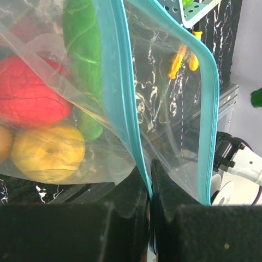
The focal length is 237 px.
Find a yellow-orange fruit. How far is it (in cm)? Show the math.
Position in the image: (47, 154)
Opposite edges: (13, 160), (85, 146)
Apparent size = √((85 − 13)² + (160 − 146)²) = 73 px
Real size ≈ 6.9 cm
Depth = focal length × real size / apparent size = 237 × 6.9 / 73 = 22.4 cm
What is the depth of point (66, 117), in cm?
22.8
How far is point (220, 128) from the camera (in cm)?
82.4
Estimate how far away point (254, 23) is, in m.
0.639
